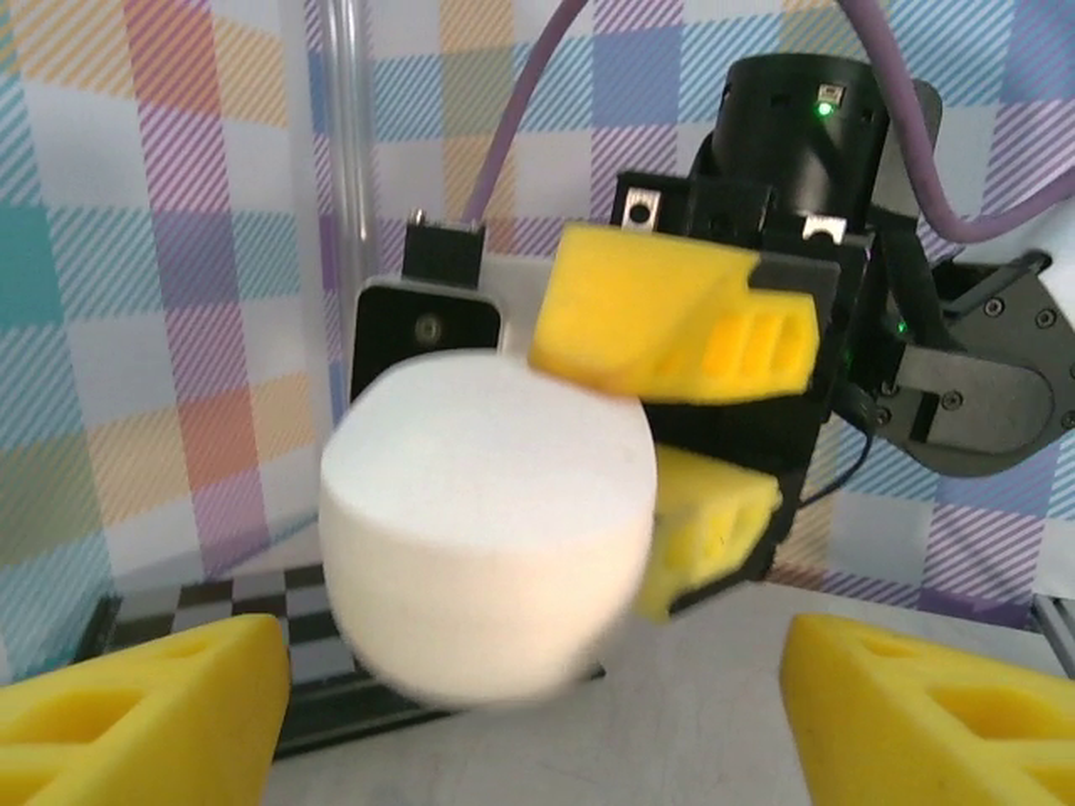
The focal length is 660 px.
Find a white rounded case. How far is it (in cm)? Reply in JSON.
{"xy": [487, 521], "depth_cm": 6.8}
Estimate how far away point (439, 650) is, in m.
0.068
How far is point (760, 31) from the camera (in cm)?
59.6
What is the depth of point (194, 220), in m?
0.614
